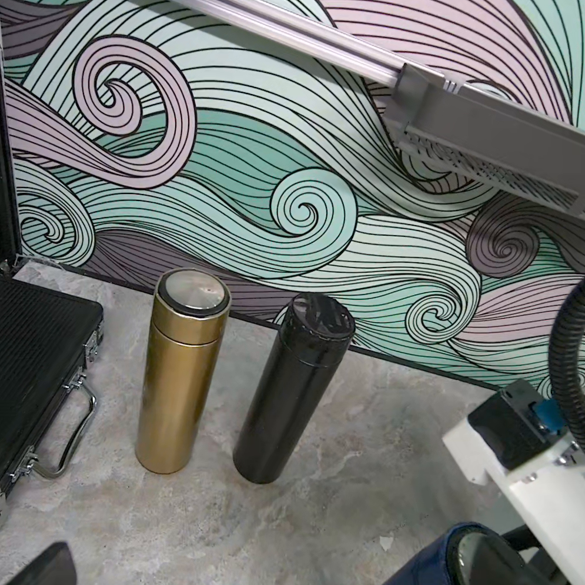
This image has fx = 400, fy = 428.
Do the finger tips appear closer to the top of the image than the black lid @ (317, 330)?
No.
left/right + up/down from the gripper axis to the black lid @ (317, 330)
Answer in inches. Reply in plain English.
Aligning the claw with the black lid @ (317, 330) in the end effector's frame takes 1.5 inches right and 2.5 inches down.
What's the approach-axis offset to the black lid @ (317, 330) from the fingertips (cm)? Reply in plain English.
The approach depth from the fingertips to the black lid @ (317, 330) is about 23.1 centimeters.
